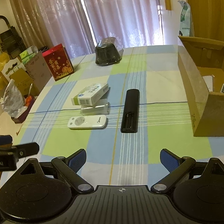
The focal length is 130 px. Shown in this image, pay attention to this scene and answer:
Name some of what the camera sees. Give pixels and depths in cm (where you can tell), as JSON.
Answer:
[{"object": "white-and-green medicine box", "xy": [91, 94], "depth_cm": 34.7}, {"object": "open cardboard box", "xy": [207, 96], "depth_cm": 16.5}, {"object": "white remote", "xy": [87, 122], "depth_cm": 34.0}, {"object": "clear plastic case", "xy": [94, 108]}, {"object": "red gift box", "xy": [58, 61], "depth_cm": 53.0}, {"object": "black remote", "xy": [130, 110], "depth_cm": 33.3}]

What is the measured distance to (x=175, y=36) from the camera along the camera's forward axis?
81.5cm

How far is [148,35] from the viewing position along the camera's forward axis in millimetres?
1255

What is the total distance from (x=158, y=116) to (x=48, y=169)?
289 mm

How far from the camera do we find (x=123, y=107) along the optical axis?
363mm

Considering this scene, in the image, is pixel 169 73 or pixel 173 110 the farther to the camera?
pixel 169 73

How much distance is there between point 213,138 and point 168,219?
0.943 ft

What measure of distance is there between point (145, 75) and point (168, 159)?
1.279 ft

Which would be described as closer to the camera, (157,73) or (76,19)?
(157,73)

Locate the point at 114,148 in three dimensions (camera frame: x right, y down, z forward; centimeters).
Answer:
(0.4, 8.1, 28.4)

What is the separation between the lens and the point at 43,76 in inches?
48.22

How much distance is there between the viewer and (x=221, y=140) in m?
0.213

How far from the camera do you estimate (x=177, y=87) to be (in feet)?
1.196

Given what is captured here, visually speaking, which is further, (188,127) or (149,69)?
(149,69)

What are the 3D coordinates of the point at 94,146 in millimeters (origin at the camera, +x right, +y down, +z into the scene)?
(-41, 82, 298)

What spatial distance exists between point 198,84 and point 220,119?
0.081m

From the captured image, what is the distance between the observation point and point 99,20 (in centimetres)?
121.0

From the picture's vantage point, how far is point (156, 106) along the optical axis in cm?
33.6
